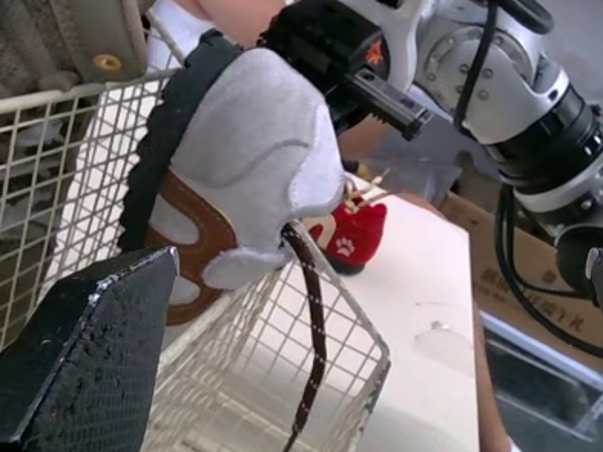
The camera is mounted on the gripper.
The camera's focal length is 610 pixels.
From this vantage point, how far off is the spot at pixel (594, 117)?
Its depth is about 0.328 meters.
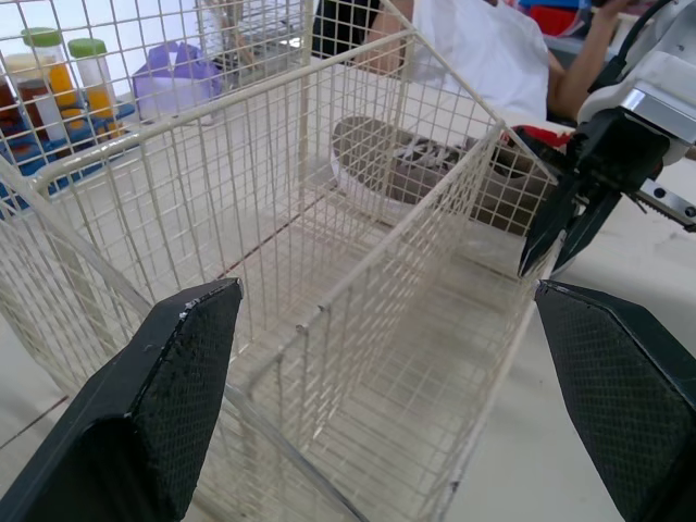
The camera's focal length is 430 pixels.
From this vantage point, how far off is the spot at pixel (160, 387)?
Its depth is about 0.061 meters.
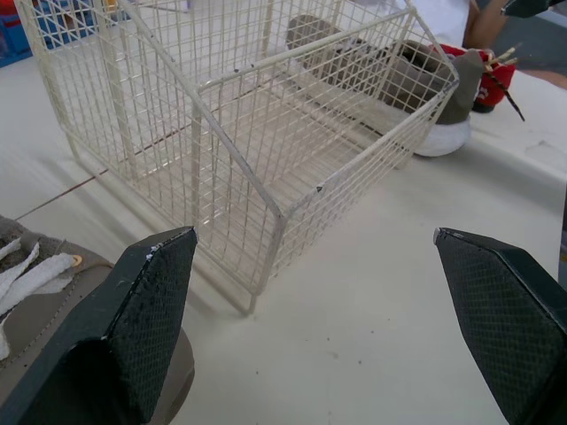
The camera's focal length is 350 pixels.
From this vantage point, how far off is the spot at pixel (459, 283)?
Its depth is about 0.089 meters.
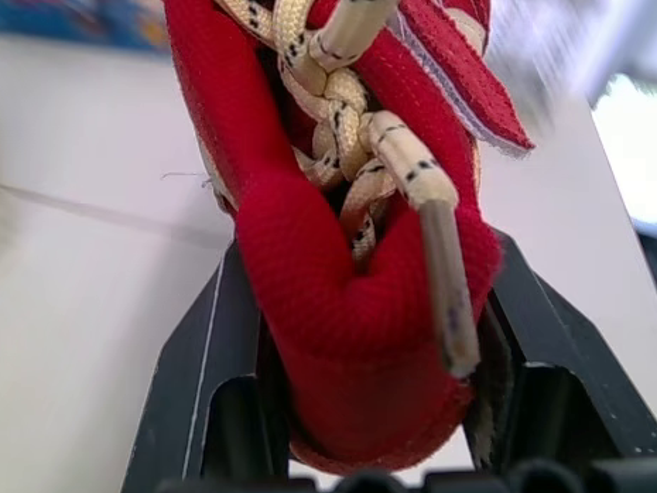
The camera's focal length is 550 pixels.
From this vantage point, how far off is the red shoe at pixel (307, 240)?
Its depth is about 0.061 meters.
